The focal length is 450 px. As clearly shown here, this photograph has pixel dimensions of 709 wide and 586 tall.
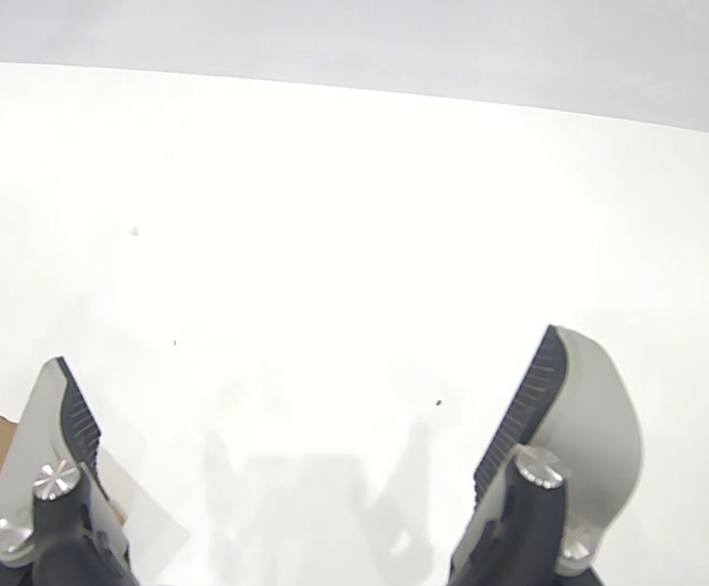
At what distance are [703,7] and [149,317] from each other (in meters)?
1.975

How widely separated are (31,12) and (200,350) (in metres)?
2.241

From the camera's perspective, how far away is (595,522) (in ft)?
0.256

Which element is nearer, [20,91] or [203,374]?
[203,374]

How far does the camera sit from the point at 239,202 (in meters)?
0.345

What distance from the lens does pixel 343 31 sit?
1.535 m

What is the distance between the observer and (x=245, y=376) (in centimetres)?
27.4

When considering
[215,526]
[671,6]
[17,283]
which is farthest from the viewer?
[671,6]

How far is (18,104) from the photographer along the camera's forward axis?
0.413 metres

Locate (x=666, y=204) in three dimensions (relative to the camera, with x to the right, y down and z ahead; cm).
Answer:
(21.3, -5.9, 34.0)

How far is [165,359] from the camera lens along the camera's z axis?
0.915 feet

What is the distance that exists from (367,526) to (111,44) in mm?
1902

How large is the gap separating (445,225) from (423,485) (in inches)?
6.96

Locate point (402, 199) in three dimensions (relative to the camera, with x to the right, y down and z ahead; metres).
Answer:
(0.038, -0.067, 0.345)

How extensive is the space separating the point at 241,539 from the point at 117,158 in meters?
0.326

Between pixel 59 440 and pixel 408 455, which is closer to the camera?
pixel 59 440

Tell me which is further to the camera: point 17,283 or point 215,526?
point 17,283

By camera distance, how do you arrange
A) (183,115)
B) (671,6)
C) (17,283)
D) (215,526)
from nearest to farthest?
(215,526) → (17,283) → (183,115) → (671,6)

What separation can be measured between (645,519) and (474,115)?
300 millimetres

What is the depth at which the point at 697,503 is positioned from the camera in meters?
0.243

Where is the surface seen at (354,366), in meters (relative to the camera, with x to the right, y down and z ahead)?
(0.004, 0.046, 0.279)

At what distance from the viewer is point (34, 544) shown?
6.4 cm

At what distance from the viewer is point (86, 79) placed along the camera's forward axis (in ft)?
1.406
